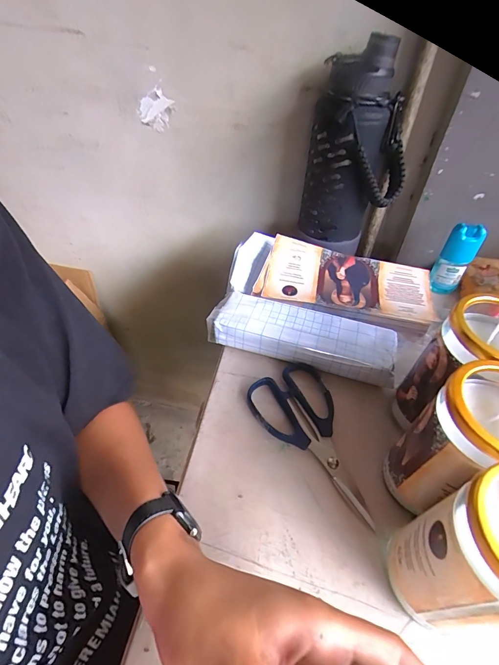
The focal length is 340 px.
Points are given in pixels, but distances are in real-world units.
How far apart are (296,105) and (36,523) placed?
0.512m

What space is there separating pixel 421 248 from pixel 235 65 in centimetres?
37.6

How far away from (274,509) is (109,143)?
1.933ft

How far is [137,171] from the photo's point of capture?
0.583 m

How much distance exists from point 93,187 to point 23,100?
0.151 m

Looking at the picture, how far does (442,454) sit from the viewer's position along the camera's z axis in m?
0.228

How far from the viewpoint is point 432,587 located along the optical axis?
20.9 cm

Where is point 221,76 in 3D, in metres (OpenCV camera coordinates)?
(-0.039, -0.358, 0.479)

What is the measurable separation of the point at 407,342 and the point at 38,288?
360mm

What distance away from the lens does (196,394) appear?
111.5cm

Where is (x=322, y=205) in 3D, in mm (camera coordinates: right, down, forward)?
(97, -170, 460)

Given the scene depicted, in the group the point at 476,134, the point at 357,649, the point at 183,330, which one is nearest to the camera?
the point at 357,649

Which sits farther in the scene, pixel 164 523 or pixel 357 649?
pixel 164 523

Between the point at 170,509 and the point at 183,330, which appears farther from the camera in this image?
the point at 183,330

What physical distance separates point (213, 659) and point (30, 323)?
0.692 feet

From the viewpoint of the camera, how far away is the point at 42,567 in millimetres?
228

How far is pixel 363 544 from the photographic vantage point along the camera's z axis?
282 millimetres

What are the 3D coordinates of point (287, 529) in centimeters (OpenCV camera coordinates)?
(3.2, 16.5, 28.7)

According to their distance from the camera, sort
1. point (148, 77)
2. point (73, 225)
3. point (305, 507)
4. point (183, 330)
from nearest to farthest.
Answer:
point (305, 507) < point (148, 77) < point (73, 225) < point (183, 330)

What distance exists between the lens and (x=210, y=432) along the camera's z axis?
341mm

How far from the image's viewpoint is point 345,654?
15.6 centimetres

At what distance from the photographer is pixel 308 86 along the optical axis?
1.575 feet

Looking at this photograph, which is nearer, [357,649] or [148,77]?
[357,649]
